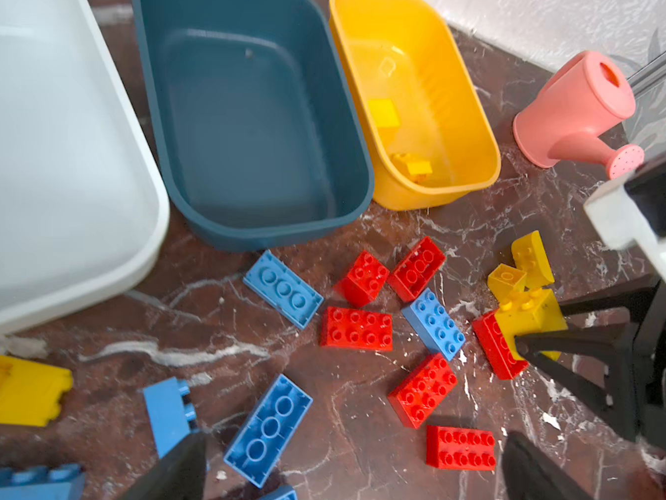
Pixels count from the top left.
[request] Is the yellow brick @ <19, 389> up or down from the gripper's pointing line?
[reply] Down.
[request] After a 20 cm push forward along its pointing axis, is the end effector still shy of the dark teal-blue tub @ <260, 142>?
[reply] Yep.
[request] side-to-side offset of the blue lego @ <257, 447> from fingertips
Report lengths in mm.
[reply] 67 mm left.
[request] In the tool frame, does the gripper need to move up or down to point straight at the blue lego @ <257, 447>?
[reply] Down.
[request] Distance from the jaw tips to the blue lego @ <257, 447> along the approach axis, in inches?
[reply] 3.9 in.
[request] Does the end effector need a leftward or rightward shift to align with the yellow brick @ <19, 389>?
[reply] Left.
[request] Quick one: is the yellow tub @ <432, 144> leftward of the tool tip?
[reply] Nope.
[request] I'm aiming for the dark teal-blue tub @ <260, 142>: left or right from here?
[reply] Left.
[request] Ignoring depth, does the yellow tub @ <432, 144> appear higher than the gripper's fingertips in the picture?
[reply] Yep.
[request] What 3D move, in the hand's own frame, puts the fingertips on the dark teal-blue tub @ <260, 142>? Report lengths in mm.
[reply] 87 mm left / 39 mm up / 283 mm forward.
